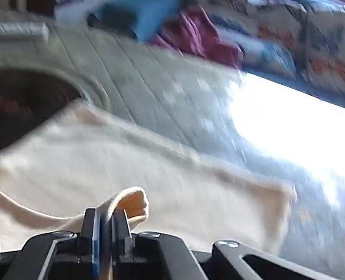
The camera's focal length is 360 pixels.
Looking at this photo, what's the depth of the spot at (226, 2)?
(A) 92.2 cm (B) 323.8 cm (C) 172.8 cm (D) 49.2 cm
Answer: C
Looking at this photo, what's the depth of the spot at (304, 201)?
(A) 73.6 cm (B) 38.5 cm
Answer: B
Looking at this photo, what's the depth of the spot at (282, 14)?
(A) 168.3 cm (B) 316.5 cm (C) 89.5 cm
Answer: A
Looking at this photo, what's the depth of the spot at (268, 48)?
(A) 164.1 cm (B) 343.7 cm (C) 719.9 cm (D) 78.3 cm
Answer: A
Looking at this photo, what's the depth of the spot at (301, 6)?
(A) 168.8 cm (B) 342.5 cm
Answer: A
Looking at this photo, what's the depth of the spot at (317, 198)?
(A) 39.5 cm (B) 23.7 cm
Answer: A
